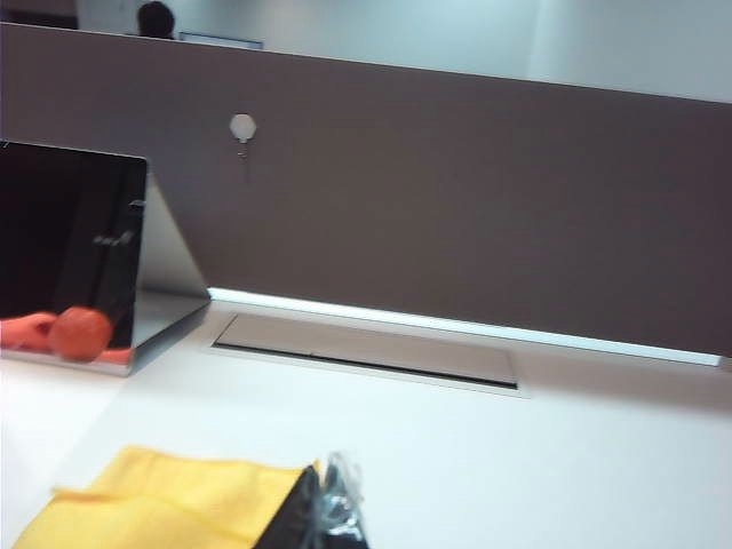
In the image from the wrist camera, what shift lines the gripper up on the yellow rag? 14.4cm to the left, then 24.1cm down.
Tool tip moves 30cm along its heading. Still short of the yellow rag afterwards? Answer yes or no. No.
